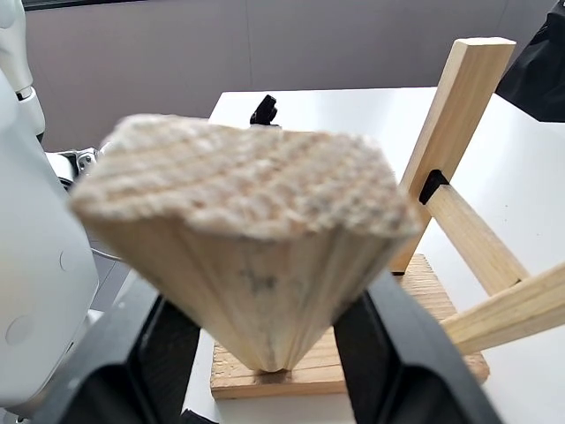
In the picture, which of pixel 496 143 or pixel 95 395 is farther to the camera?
pixel 496 143

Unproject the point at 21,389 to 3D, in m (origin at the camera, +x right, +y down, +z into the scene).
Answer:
(-0.201, 0.128, 0.207)

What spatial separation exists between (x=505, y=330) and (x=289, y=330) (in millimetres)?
151

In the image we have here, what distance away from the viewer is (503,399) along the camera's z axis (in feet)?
0.744

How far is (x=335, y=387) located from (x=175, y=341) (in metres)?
0.208

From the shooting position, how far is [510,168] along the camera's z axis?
0.476 m

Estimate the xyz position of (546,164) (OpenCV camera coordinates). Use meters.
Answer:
(0.491, -0.115, 0.479)

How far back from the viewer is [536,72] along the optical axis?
0.803 meters

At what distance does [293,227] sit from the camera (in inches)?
1.71

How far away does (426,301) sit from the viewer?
276mm

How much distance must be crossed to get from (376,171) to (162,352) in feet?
0.207

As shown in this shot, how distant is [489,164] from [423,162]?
381mm

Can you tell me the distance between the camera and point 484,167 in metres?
0.482

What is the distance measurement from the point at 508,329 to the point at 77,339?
0.346 m

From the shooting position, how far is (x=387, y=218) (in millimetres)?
45

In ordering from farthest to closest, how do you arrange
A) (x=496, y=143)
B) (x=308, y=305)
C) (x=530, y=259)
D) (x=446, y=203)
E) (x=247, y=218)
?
(x=496, y=143), (x=530, y=259), (x=446, y=203), (x=308, y=305), (x=247, y=218)

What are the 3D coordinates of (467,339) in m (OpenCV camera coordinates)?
(0.125, 0.072, 0.174)

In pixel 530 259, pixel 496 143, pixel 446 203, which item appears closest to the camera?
pixel 446 203

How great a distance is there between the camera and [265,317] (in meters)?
0.068

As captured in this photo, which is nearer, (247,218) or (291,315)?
(247,218)

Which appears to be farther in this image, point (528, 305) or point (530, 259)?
point (530, 259)

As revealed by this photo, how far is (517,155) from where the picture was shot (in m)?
0.506

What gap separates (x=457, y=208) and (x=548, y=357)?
7.40 inches
